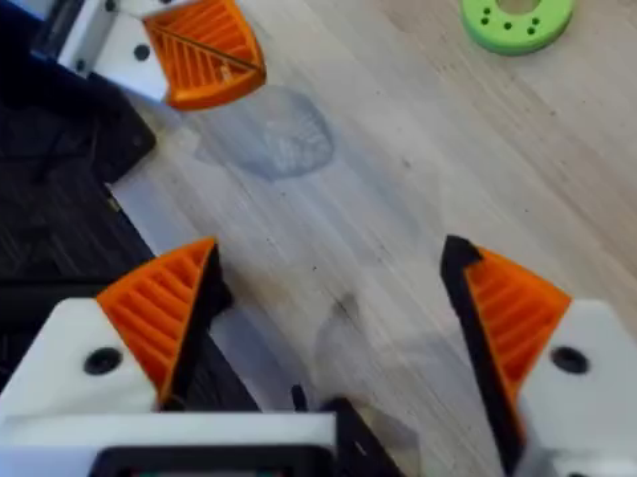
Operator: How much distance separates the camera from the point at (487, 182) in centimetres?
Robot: 40.8
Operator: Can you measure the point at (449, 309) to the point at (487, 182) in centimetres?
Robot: 11.2
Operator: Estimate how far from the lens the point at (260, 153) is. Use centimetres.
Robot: 45.9
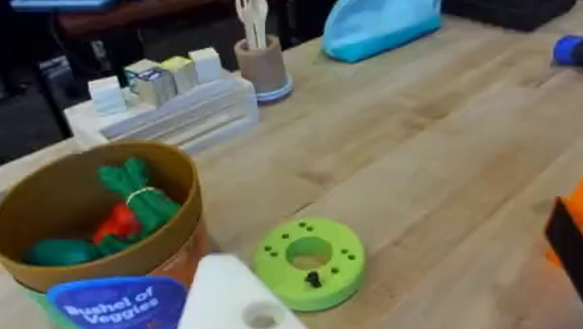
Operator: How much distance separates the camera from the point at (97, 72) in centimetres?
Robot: 275.6
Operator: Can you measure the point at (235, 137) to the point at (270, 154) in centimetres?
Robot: 6.3
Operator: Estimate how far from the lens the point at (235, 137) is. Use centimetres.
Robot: 58.0
